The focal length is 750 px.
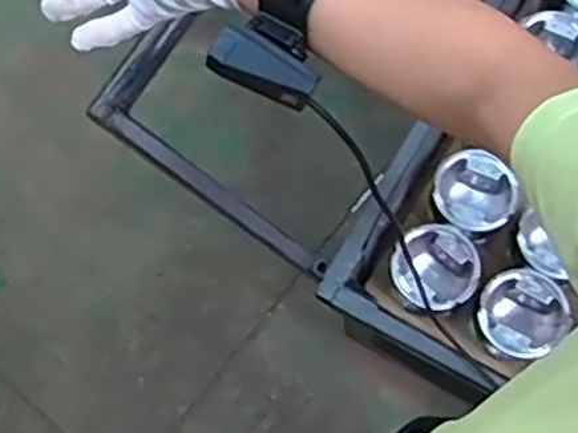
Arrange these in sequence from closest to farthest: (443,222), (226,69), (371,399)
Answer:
(226,69)
(443,222)
(371,399)

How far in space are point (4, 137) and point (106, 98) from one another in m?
1.012

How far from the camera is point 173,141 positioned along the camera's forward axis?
1.393 m

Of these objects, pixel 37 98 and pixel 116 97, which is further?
pixel 37 98

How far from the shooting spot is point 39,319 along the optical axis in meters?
1.501

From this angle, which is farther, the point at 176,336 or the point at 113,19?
the point at 176,336

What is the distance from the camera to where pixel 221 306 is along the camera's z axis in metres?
1.501

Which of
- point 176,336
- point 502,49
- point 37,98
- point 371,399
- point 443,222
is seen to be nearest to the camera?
point 502,49

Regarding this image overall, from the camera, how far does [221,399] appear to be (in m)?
1.446

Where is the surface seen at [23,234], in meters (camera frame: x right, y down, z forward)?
(-0.549, 0.037, 1.559)

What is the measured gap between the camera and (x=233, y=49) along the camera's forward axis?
1.548 ft

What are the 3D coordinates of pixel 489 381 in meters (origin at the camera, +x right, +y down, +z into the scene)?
(0.211, 0.174, 0.783)

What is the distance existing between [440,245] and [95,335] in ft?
2.857

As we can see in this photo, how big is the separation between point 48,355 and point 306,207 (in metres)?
0.583

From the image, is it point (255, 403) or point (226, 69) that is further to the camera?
point (255, 403)

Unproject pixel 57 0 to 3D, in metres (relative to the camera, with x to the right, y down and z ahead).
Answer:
(-0.173, -0.162, 0.564)

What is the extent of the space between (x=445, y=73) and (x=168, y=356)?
3.813 feet

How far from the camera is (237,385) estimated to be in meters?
1.446

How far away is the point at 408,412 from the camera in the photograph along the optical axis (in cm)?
132.5

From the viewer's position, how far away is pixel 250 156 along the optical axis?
1428 mm

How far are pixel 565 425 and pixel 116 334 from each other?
133.2cm

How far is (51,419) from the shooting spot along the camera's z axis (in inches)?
56.63

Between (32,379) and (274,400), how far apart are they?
0.472 meters
